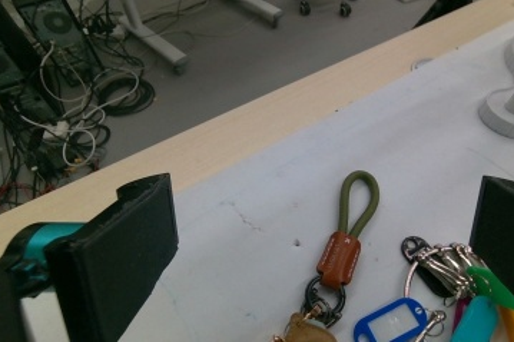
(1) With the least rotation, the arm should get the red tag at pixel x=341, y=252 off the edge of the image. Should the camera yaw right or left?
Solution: left
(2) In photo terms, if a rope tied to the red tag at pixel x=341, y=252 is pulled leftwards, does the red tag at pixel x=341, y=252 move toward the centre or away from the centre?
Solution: toward the centre
